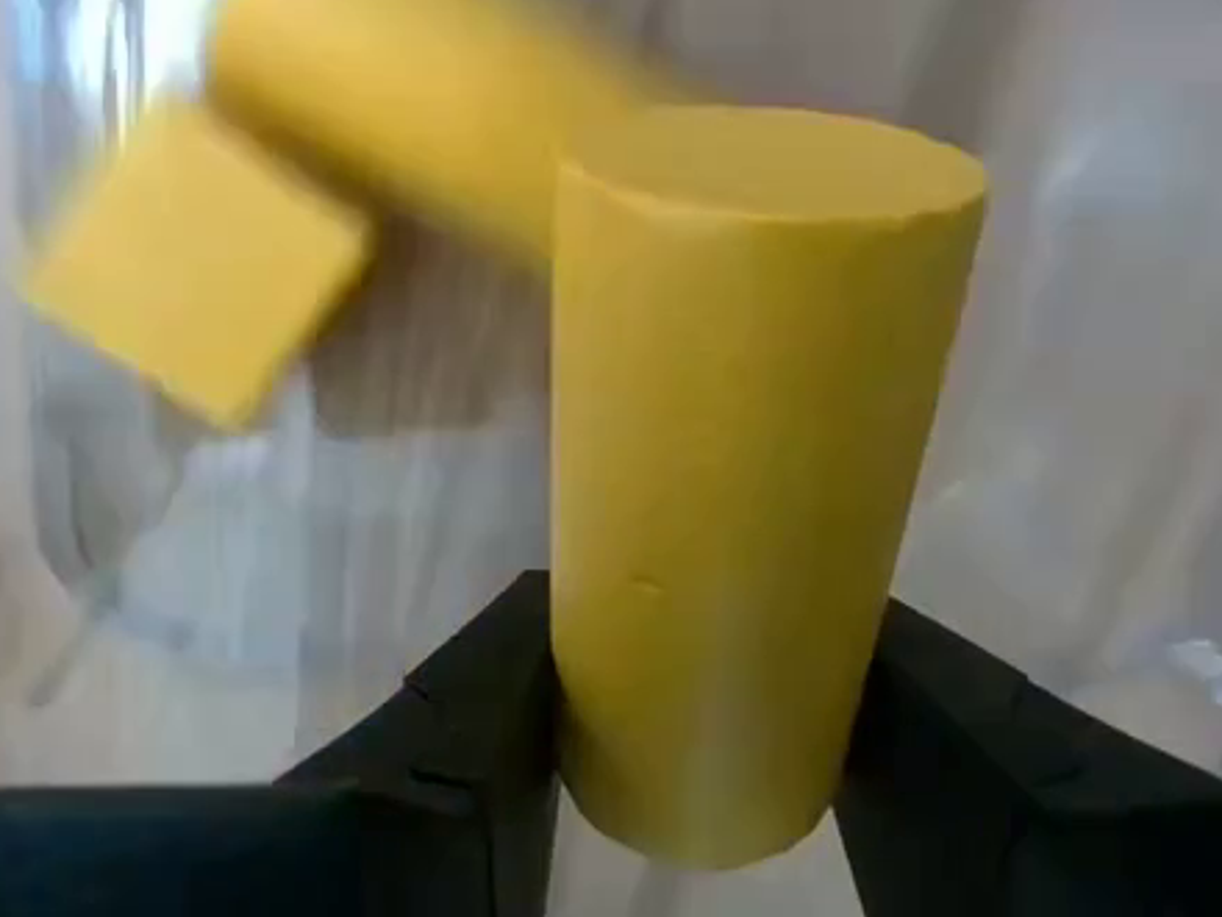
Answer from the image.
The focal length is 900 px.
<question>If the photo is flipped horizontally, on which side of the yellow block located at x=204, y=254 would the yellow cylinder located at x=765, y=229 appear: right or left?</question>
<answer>Left.</answer>
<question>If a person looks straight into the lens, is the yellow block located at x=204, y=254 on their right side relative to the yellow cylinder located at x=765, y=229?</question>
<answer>Yes.</answer>
